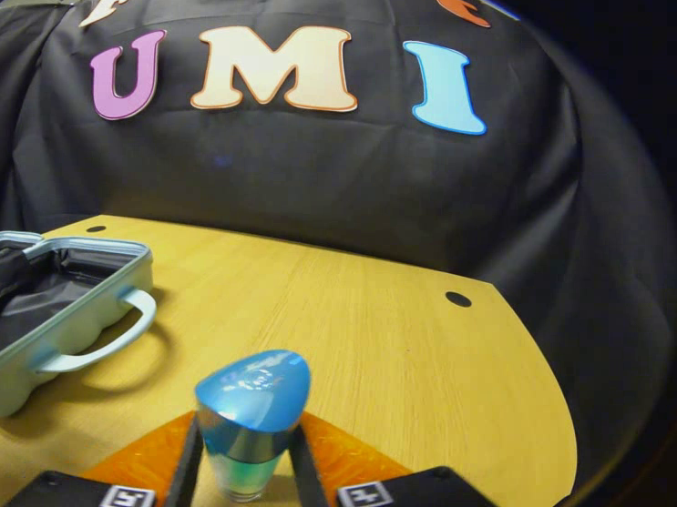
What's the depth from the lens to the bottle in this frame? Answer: 7.6 cm
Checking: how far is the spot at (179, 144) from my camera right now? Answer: 59.9 cm
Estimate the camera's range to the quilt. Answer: not visible
